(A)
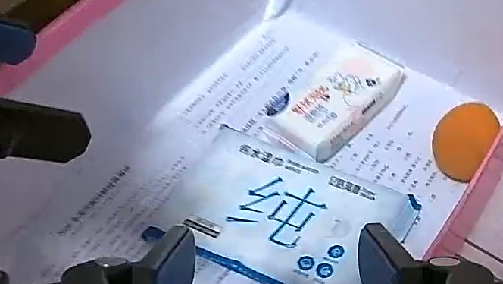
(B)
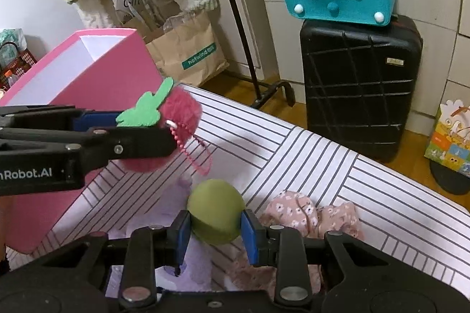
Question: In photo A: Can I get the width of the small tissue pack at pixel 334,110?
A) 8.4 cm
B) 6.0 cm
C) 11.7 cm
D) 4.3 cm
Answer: D)

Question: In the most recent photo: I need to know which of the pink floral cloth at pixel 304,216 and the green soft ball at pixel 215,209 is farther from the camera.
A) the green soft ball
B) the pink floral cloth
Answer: B)

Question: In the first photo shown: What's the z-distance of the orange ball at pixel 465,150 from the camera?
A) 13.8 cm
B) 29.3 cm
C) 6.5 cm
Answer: B)

